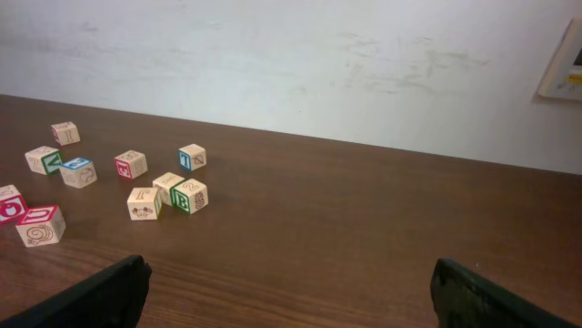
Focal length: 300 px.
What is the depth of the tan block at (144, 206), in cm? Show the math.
Actual span ≈ 3.8 cm
Edge pixels: (144, 188), (144, 219)
Apparent span = 219 − 188 = 31 px
Distance from the camera = focal length × actual span ÷ apparent span = 300 × 3.8 ÷ 31 = 36.8 cm
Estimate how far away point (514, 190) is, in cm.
50.3
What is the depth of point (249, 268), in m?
0.315
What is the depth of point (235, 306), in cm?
27.4
